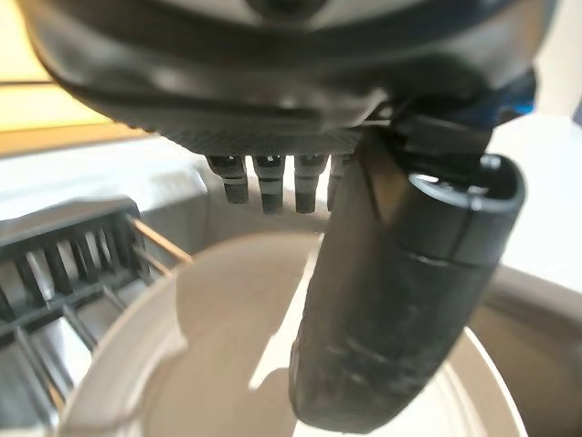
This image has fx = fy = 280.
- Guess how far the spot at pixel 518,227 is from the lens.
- 20.9 cm
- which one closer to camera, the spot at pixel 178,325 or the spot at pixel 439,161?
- the spot at pixel 439,161
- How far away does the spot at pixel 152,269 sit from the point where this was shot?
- 27.3 cm
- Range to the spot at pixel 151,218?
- 29.7 cm
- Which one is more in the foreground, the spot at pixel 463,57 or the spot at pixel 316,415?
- the spot at pixel 463,57
